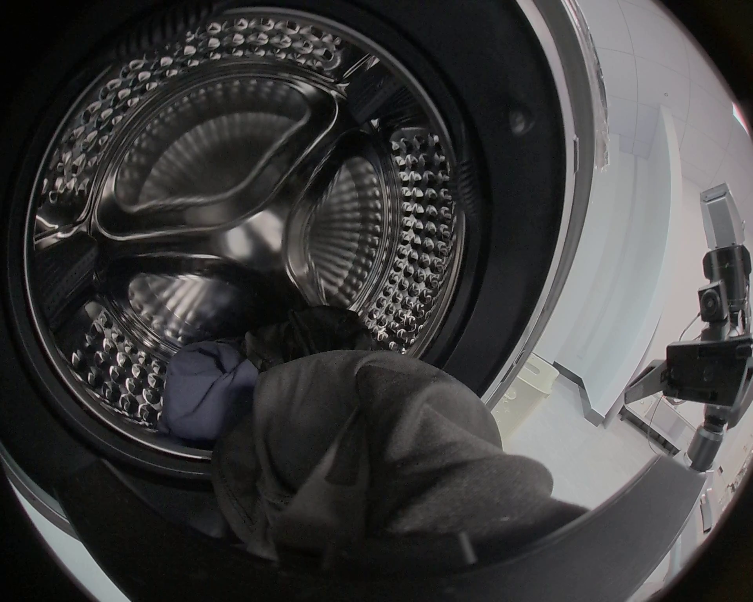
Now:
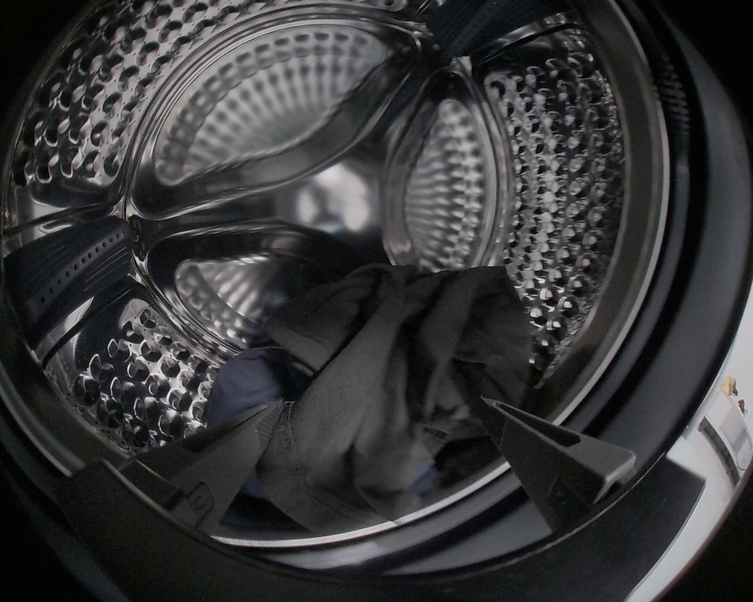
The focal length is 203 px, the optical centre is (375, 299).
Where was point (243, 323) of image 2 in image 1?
[178, 326]
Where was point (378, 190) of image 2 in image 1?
[283, 232]
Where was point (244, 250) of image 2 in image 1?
[181, 270]
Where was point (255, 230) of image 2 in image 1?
[191, 256]
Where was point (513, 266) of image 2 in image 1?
[395, 285]
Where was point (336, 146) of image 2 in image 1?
[254, 199]
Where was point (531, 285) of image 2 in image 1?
[405, 301]
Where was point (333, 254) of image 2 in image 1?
[248, 276]
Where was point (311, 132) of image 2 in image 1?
[237, 186]
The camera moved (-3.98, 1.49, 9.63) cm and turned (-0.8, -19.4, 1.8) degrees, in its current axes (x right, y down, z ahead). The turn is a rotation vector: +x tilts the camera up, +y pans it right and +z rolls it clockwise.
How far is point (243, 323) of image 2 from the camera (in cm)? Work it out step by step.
Match in image 1: (178, 326)
Lens distortion: too large to triangulate
Estimated depth ≈ 23.6 cm
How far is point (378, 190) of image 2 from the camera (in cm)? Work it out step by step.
Match in image 1: (283, 232)
Lens distortion: too large to triangulate
Estimated depth ≈ 18.6 cm
